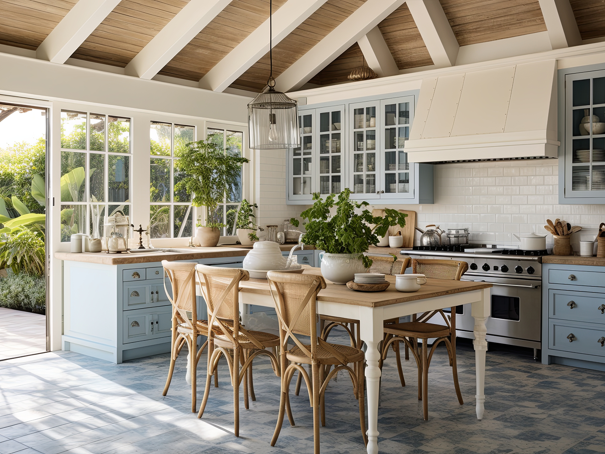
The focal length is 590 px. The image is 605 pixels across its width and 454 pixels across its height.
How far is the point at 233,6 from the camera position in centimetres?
599

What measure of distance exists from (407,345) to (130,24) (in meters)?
3.93

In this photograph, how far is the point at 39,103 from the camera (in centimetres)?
554

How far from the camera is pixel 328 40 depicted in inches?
274

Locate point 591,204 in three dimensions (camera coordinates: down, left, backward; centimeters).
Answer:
(-21, -262, -542)

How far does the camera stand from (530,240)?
568cm

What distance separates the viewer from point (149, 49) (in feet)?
19.7

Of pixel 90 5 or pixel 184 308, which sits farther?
pixel 90 5

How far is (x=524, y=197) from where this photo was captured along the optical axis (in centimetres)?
611

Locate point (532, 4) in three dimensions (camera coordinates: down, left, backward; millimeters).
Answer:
(-2167, -2241, -5818)

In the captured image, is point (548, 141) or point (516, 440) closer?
point (516, 440)

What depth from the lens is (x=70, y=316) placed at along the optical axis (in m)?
5.69

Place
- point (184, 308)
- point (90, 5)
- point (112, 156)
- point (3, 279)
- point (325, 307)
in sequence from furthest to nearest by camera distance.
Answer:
point (3, 279) > point (112, 156) > point (90, 5) > point (184, 308) > point (325, 307)

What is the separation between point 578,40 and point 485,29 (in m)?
0.94

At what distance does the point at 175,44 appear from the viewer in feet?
19.0

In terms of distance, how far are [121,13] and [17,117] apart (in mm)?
4981

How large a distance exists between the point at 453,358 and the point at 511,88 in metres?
2.91

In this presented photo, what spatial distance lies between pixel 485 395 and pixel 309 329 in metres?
1.77

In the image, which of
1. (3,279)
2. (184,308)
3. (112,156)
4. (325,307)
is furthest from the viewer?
(3,279)

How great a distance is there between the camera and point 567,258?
517 centimetres

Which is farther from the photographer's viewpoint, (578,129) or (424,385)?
(578,129)

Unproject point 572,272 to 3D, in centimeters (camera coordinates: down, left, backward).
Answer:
(40, -233, -515)

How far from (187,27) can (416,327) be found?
357 centimetres
